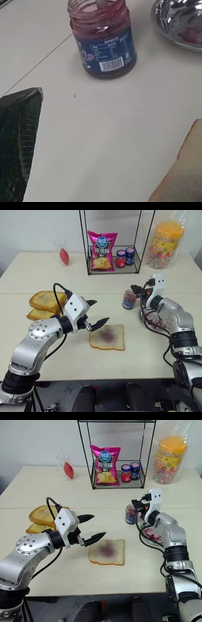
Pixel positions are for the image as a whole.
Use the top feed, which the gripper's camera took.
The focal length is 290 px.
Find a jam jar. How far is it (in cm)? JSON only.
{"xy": [102, 33], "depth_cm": 26.1}
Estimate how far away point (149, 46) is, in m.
0.330
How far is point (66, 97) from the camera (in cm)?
29.4
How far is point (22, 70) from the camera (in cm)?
34.3
